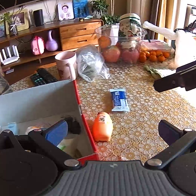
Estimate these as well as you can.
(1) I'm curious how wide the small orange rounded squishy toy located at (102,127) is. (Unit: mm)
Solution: 49 millimetres.
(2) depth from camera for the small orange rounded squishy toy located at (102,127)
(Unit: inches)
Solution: 12.4 inches.
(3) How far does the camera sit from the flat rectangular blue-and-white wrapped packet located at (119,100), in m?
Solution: 0.432 metres.
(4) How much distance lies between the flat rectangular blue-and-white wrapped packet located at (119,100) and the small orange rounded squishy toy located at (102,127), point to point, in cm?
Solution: 13.5 centimetres.
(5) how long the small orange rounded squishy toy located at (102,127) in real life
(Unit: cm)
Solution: 7.3 centimetres.
